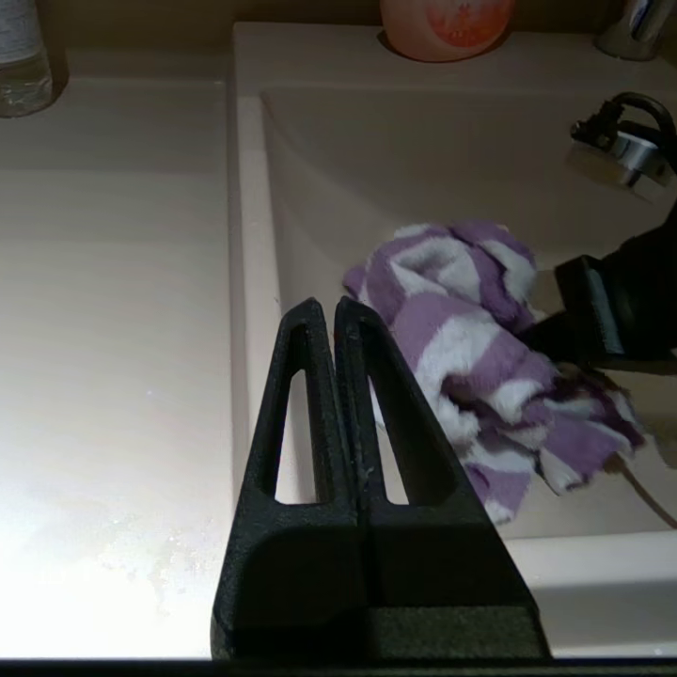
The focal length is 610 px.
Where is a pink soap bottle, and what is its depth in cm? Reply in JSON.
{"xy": [438, 29], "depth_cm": 42.1}
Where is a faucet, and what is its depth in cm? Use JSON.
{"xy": [626, 40], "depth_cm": 46.1}
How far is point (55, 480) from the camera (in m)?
0.275
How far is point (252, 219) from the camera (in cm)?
30.3
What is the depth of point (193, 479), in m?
0.278
